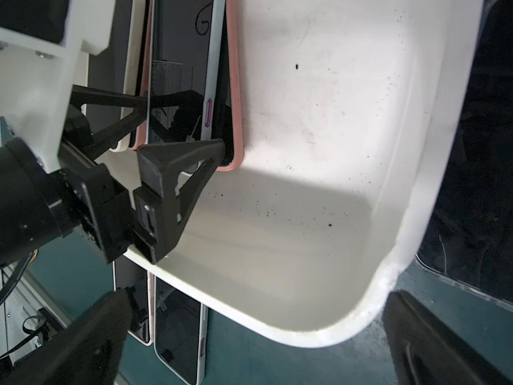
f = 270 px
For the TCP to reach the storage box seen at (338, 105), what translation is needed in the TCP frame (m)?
right: 0.061 metres, up: 0.030 metres, forward: 0.124 metres
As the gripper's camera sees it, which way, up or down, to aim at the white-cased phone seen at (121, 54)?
up
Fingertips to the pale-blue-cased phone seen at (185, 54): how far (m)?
0.181 metres
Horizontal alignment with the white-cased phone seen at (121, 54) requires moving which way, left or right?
left
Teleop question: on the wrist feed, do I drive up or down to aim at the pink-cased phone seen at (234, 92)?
up
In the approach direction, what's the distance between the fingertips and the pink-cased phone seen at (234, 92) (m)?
0.149 metres
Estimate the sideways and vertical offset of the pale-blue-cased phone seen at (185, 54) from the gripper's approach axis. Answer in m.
left: 0.052 metres, up: 0.056 metres
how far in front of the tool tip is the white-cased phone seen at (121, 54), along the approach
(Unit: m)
0.206 metres
